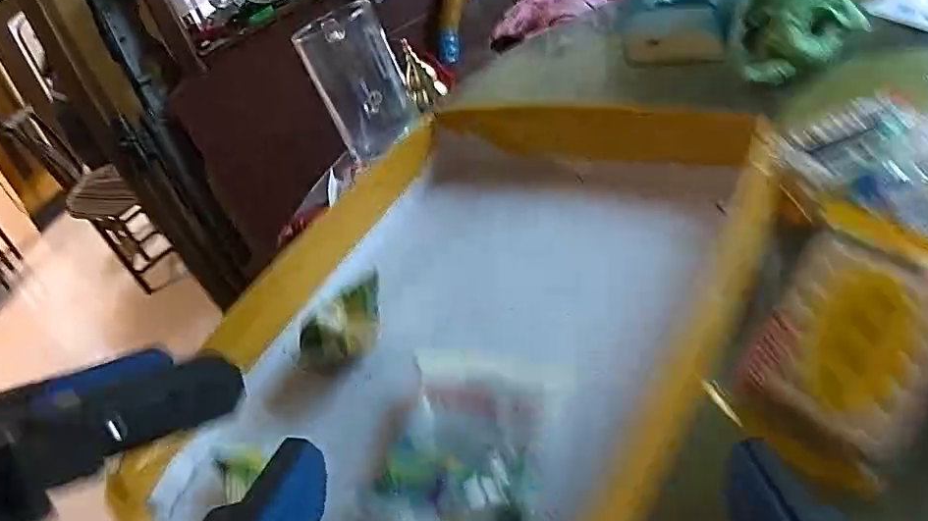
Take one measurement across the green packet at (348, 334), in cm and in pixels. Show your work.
Physical size ≈ 3.4 cm
Edges: (325, 301), (362, 354)
Size in pixels = √((362 - 325)² + (354 - 301)²) = 65 px
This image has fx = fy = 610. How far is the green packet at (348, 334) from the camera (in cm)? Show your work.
Depth = focal length × physical size / size in pixels = 610 × 3.4 / 65 = 31.9 cm
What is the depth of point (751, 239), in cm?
25.1
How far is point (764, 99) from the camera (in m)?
0.389
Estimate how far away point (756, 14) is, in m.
0.427
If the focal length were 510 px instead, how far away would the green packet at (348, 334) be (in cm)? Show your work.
Depth = focal length × physical size / size in pixels = 510 × 3.4 / 65 = 26.7 cm
